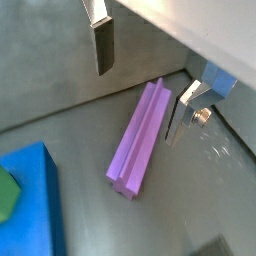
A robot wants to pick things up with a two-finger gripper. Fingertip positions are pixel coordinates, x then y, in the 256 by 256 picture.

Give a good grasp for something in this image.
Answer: [[124, 126], [163, 146]]

